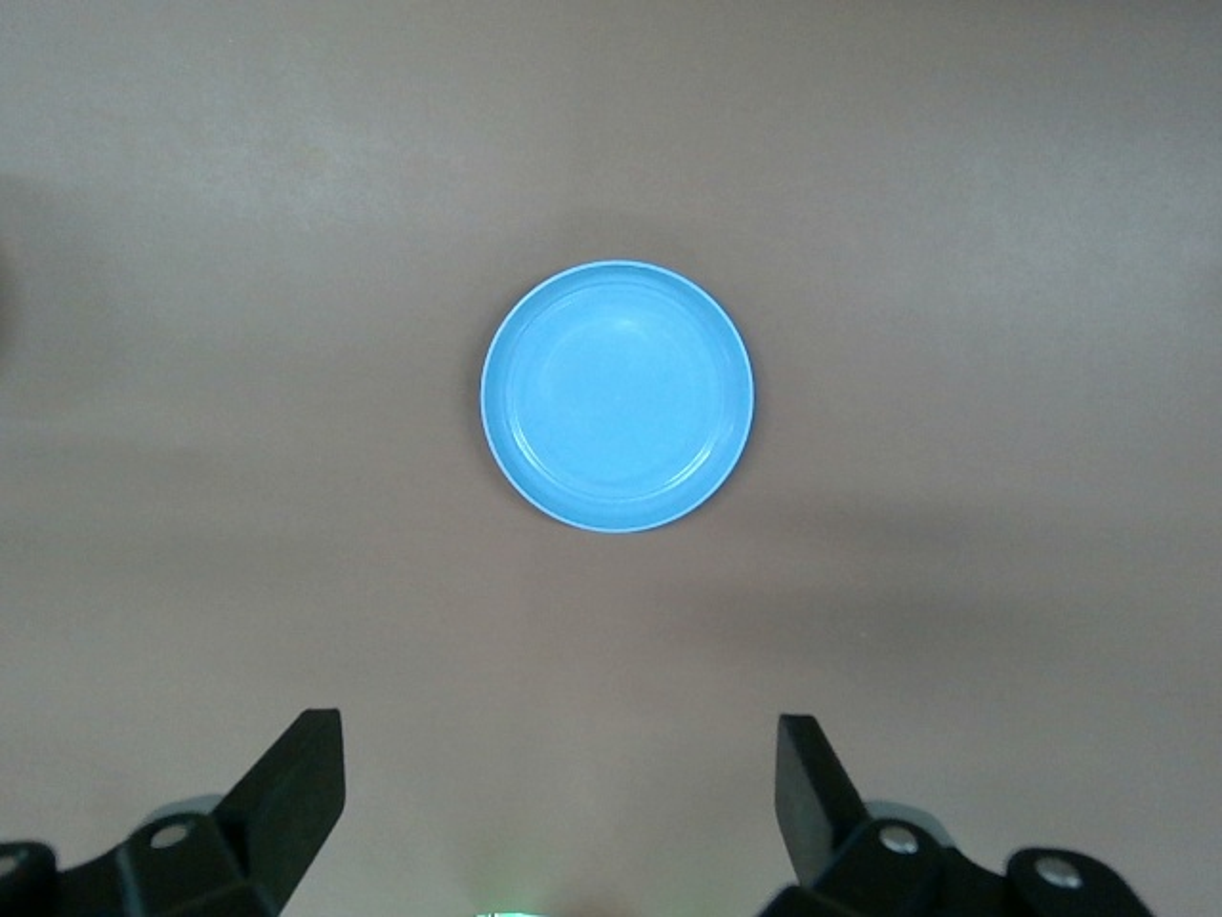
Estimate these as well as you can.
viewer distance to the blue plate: 55.5 centimetres.
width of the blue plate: 19.9 centimetres.
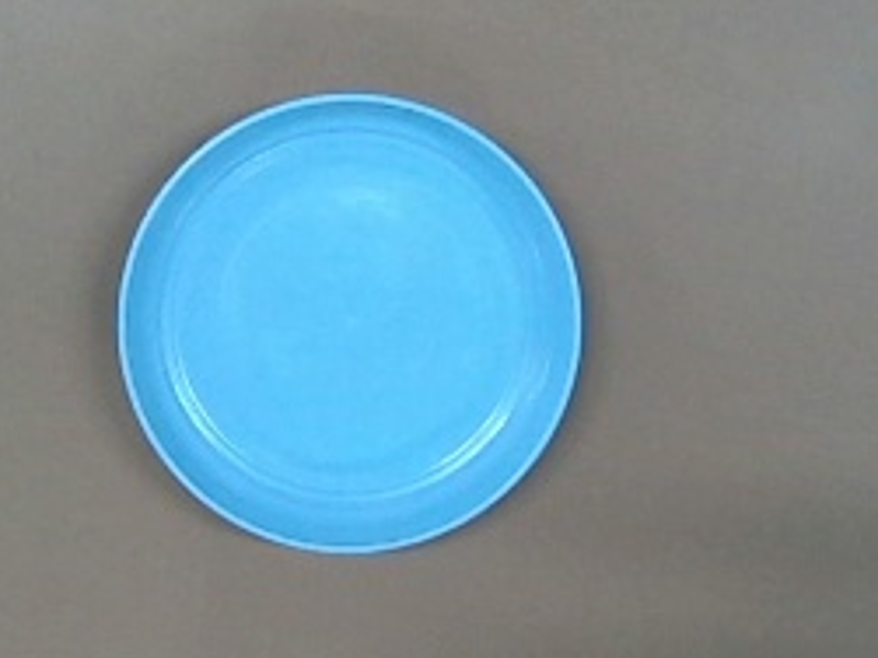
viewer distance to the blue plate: 59.8 centimetres.
